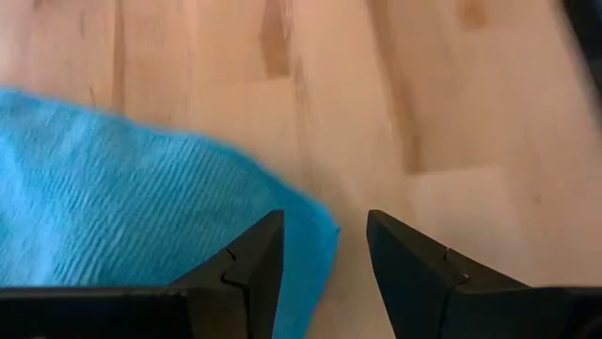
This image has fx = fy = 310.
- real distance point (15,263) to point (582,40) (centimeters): 27.5
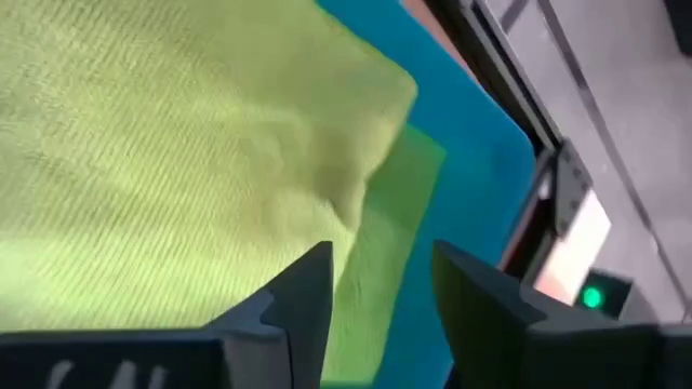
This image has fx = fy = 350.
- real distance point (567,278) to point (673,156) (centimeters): 295.4
